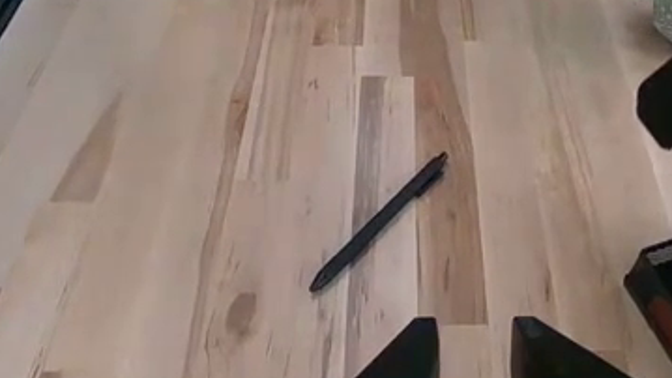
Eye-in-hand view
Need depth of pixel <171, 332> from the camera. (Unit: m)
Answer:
Approximately 0.377 m
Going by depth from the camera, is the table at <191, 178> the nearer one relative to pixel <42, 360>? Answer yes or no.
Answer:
No
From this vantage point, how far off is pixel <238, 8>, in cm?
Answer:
Approximately 58.0 cm
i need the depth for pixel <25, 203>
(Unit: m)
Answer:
Approximately 0.452 m
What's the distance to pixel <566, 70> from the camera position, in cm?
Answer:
Approximately 49.6 cm
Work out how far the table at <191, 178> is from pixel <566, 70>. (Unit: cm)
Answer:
Approximately 31.0 cm
